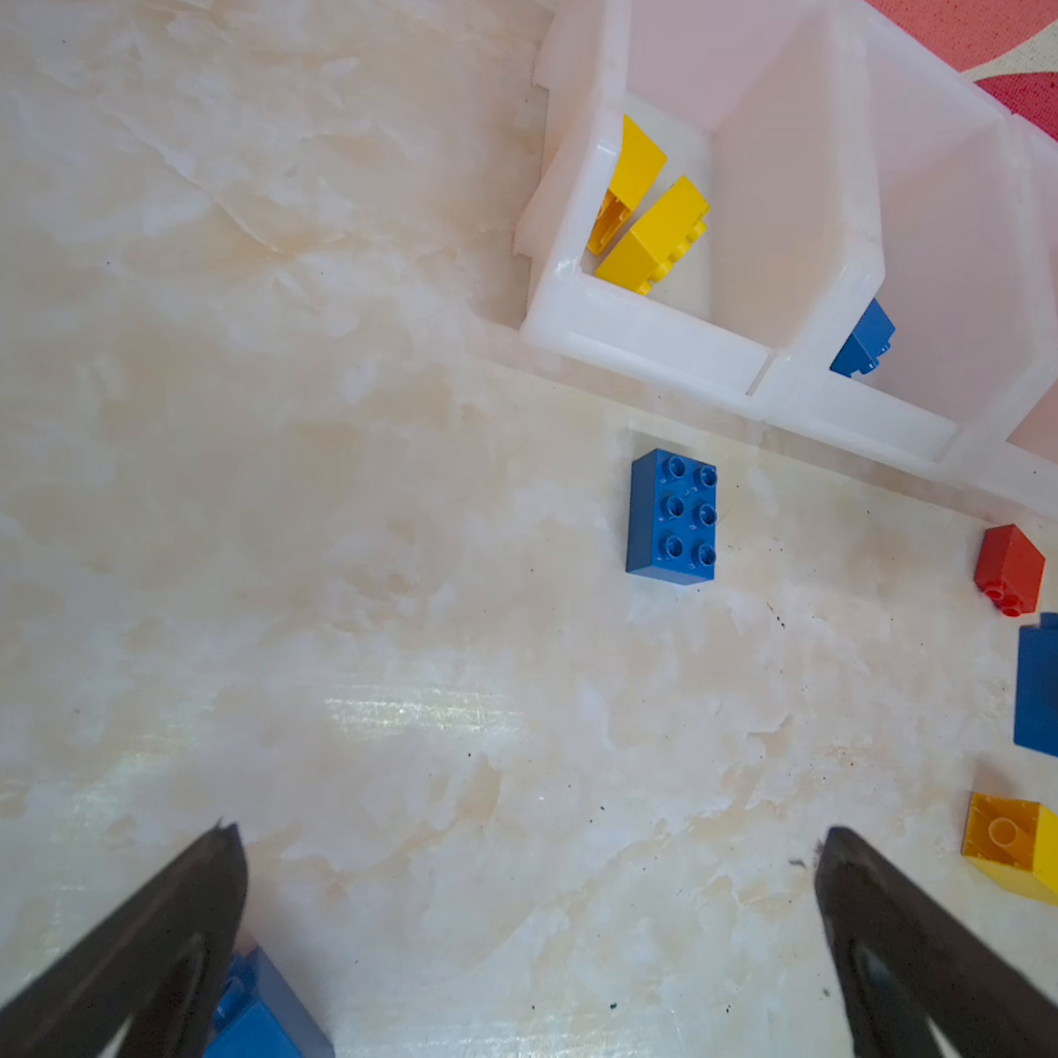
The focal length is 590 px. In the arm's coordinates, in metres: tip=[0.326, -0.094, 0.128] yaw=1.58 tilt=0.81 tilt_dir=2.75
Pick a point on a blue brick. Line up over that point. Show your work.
Blue brick: pixel (674, 482)
Spot straight below the gripper: (389, 770)
Error right in the picture ~ 0.109 m
Error up in the picture ~ 0.103 m
Picture right, in the arm's axes = (cos(yaw), sin(yaw)) = (cos(1.58), sin(1.58)) = (-0.009, 1.000)
Picture up, in the arm's axes = (-sin(yaw), cos(yaw)) = (-1.000, -0.009)
Move = error right * picture right + error up * picture up = 0.109 * (-0.009, 1.000) + 0.103 * (-1.000, -0.009) = (-0.104, 0.108) m
Target = tip + move = (0.326, -0.094) + (-0.104, 0.108) = (0.222, 0.014) m
Distance to move = sqrt((-0.104)**2 + 0.108**2) = 0.150 m
Lined up already (within 0.02 m)? 0.150 >= 0.02, so no
